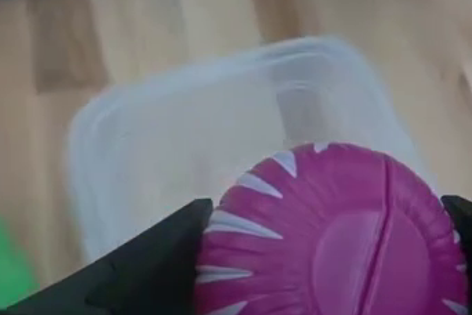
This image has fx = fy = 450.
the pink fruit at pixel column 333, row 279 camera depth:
3.0 in
